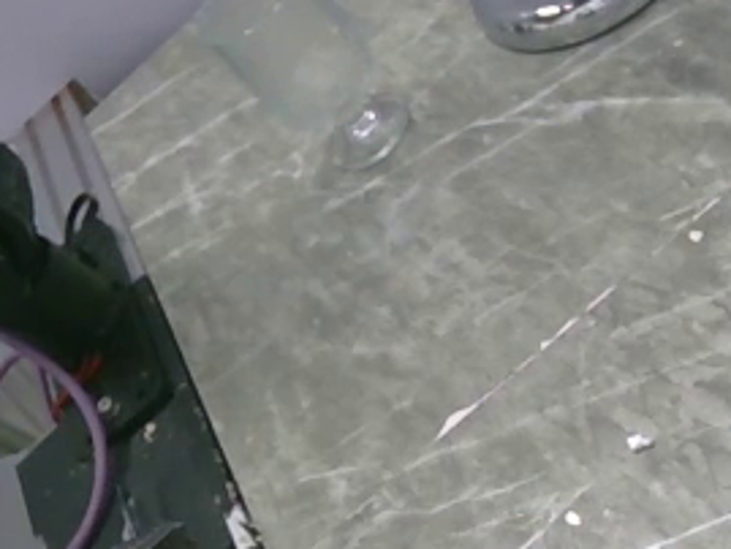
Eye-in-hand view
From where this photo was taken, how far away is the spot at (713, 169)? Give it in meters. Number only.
0.491
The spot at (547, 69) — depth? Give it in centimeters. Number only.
60.3
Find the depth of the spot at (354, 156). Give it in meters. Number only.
0.663
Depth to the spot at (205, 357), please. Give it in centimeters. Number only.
63.9
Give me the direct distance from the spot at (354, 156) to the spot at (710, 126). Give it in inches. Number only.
9.1
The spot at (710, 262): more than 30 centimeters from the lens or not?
Yes.
